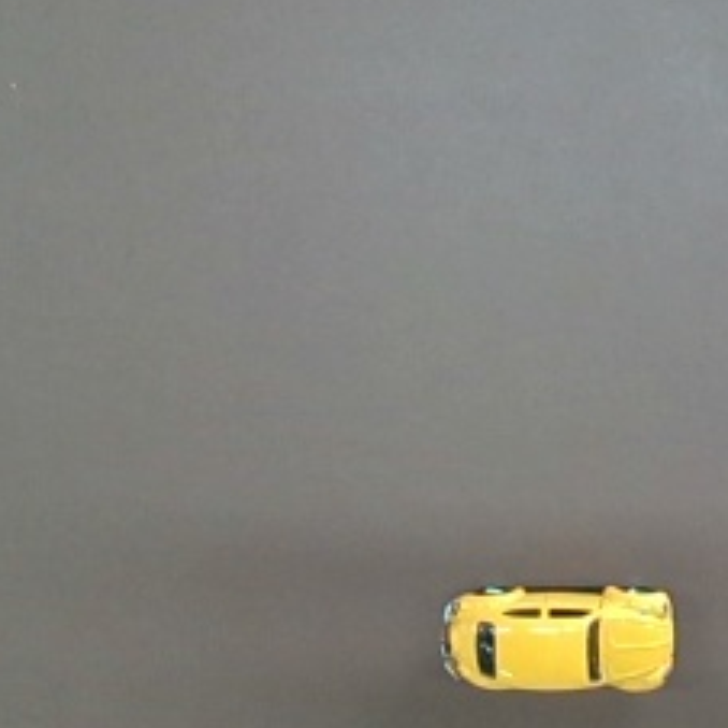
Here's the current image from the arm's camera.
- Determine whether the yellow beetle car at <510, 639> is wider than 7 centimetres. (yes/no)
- No.
